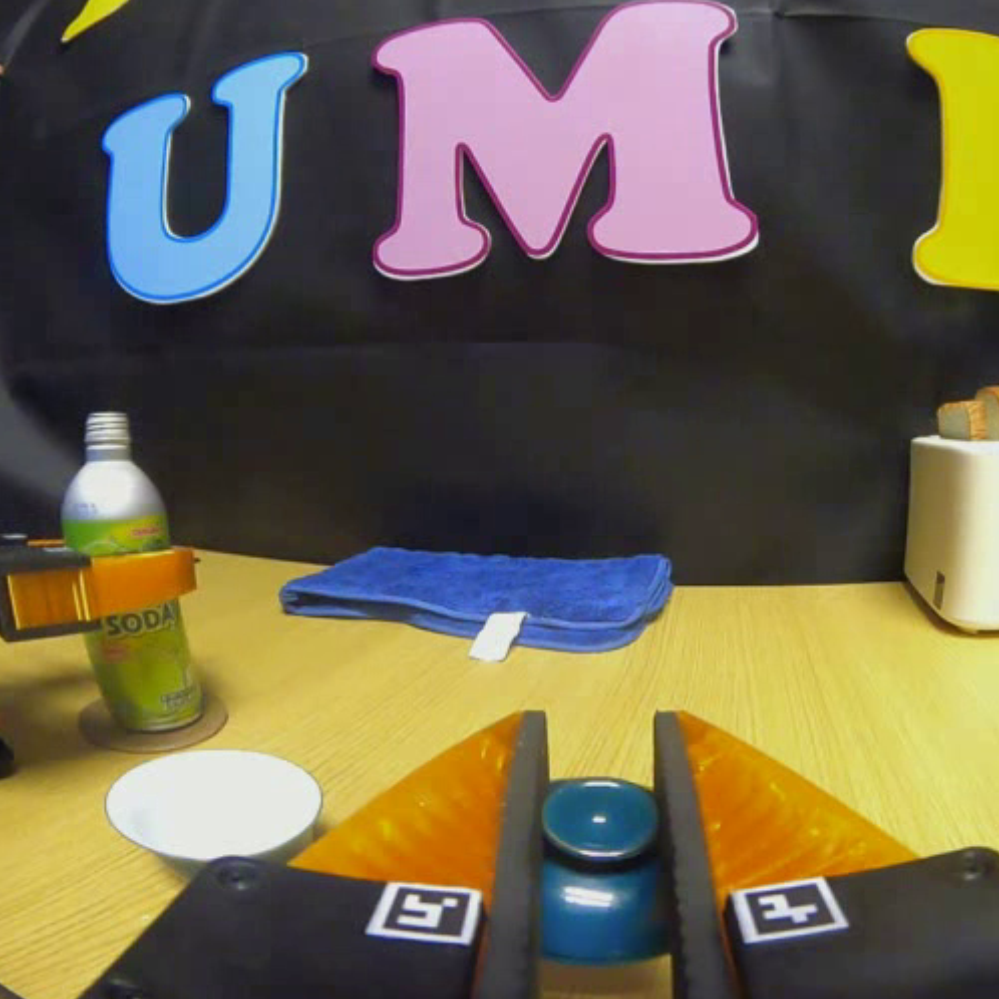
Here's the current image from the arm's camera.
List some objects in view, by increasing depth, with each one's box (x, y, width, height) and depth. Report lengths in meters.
pink letter: [373, 0, 385, 279], 0.548 m
blue towel: [281, 548, 391, 104], 0.554 m
blue letter: [102, 52, 205, 251], 0.644 m

